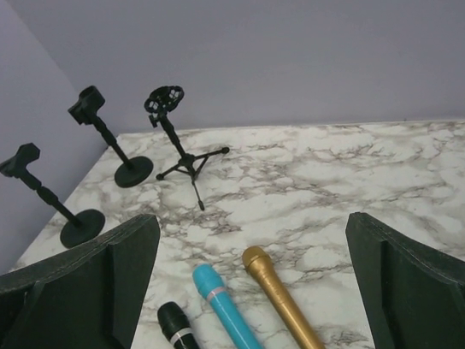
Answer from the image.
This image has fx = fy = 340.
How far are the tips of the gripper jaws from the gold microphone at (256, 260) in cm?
44.2

